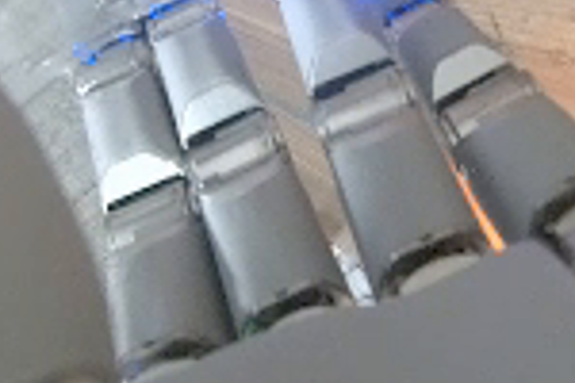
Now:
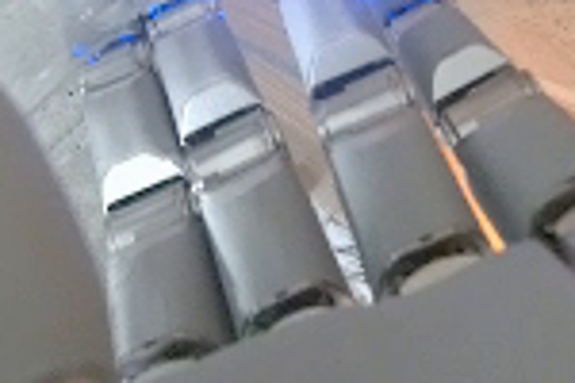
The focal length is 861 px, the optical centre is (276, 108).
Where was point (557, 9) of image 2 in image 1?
out of view
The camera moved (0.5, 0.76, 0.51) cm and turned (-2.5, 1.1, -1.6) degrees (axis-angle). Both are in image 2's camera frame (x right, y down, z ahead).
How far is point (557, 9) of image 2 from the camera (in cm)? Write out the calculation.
In image 1: out of view, so can't triangulate
Estimated depth ~ 24.5 cm
